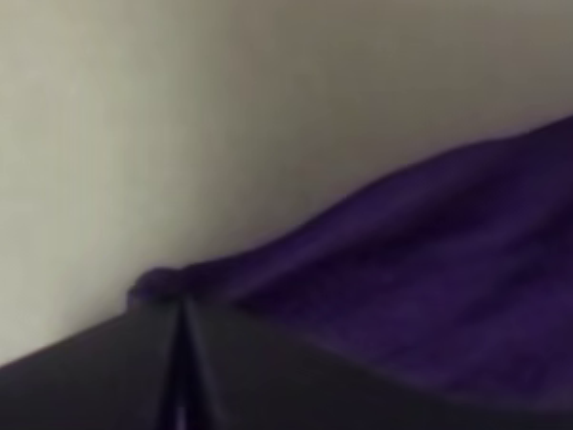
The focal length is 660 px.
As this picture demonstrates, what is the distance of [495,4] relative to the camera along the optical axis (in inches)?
12.23

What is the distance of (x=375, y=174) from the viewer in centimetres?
25.1

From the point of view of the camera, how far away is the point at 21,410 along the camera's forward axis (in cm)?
5.4

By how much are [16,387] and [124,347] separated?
19mm

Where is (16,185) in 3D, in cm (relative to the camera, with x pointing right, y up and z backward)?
(-8.4, 0.8, -19.3)

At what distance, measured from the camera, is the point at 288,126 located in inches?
9.43

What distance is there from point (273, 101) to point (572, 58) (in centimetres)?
18.8

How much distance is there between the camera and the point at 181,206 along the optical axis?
0.21 m

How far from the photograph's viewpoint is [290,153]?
237 millimetres

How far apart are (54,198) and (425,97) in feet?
0.52

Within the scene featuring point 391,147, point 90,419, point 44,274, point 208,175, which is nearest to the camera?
point 90,419

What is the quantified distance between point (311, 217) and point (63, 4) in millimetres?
117

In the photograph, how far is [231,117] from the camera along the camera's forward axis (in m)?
0.23

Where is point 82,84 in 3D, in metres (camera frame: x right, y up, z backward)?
(-0.068, 0.044, -0.210)

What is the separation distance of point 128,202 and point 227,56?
0.07 m

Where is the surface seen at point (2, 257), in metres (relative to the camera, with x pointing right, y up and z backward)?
(-0.085, -0.014, -0.186)

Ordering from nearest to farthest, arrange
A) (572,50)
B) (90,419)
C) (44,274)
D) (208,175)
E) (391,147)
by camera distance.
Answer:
(90,419) → (44,274) → (208,175) → (391,147) → (572,50)

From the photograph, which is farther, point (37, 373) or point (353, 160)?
point (353, 160)

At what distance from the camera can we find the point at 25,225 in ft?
0.63

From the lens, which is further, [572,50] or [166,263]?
[572,50]

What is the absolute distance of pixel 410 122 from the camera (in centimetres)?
26.5

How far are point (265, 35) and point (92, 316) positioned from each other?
0.410ft

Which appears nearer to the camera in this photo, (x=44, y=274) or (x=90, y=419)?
(x=90, y=419)
